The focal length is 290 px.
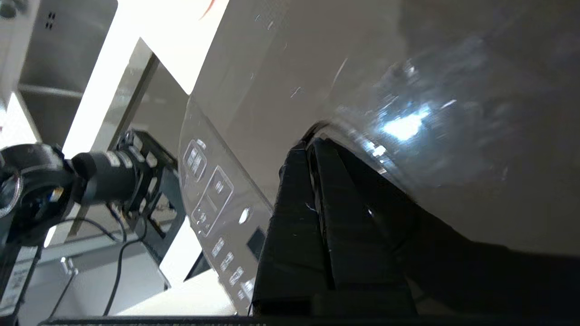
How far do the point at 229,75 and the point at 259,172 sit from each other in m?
0.067

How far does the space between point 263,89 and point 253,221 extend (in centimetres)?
7.7

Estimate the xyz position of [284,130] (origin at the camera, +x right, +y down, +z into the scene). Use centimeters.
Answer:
(-0.4, -1.9, 15.9)

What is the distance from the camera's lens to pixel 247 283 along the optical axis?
0.167 m

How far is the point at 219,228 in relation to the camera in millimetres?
189

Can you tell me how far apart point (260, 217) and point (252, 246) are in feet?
0.061

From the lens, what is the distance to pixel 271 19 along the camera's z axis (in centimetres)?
16.3

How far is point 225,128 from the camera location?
0.615 feet

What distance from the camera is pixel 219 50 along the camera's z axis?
0.624 ft

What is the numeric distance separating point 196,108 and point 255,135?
0.062 m

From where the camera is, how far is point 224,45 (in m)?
0.188

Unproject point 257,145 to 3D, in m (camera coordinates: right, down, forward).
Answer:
(-0.020, -0.012, 0.170)

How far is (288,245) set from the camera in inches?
3.21

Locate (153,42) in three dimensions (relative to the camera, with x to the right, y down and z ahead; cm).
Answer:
(-22.9, -20.5, 48.1)

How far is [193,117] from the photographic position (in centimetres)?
20.9

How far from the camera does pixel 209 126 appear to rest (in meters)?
0.198

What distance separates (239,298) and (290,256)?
0.113m
